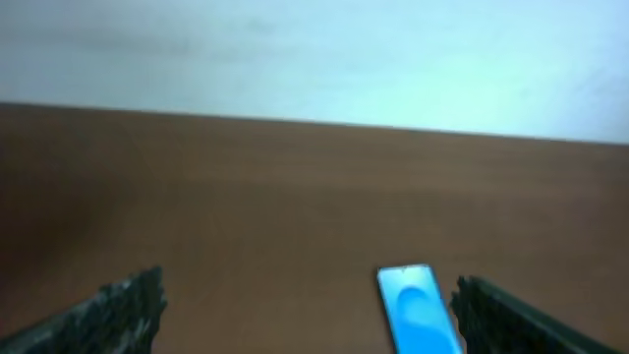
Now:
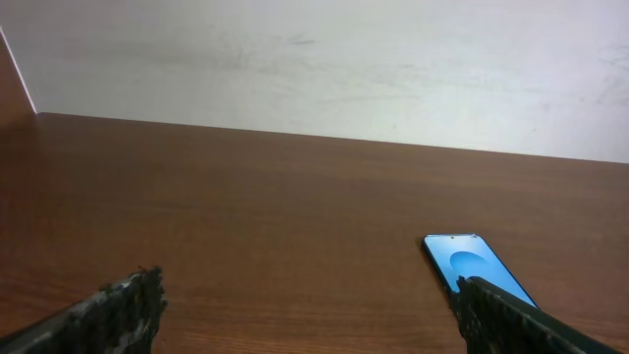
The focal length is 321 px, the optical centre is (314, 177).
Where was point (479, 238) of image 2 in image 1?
[428, 269]
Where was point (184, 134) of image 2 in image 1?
[143, 128]
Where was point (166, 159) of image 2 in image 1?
[129, 174]
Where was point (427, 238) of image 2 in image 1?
[380, 272]
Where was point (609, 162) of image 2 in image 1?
[574, 144]
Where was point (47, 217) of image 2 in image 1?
[22, 271]
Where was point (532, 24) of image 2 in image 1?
[526, 15]
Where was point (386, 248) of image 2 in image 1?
[344, 284]
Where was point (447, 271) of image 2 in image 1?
[393, 313]
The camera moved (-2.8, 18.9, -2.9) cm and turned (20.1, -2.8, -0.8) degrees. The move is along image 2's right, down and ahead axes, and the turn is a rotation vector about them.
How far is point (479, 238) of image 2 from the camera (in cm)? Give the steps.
In image 1: (428, 269)
Lens distortion: small
With the camera's turn undone = (428, 269) rotated by (-20.1, 2.8, 0.8) degrees = (468, 417)
Disparity in y = 417 - 238 = 179 px
Pixels from centre = 417 - 177 = 240 px
Depth = (focal length × move down - pixels from centre × move ahead) / disparity = (321 × 18.9 - 240 × (-2.9)) / 179 = (6066.9 - (-696)) / 179 = 6762.9 / 179 = 37.8 cm
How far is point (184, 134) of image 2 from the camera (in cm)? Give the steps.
In image 1: (143, 128)
Lens distortion: small
With the camera's turn undone = (143, 128) rotated by (-20.1, 2.8, 0.8) degrees = (161, 239)
Disparity in y = 239 - 134 = 105 px
Pixels from centre = 239 - 177 = 62 px
Depth = (focal length × move down - pixels from centre × move ahead) / disparity = (321 × 18.9 - 62 × (-2.9)) / 105 = (6066.9 - (-179.8)) / 105 = 6246.7 / 105 = 59.5 cm
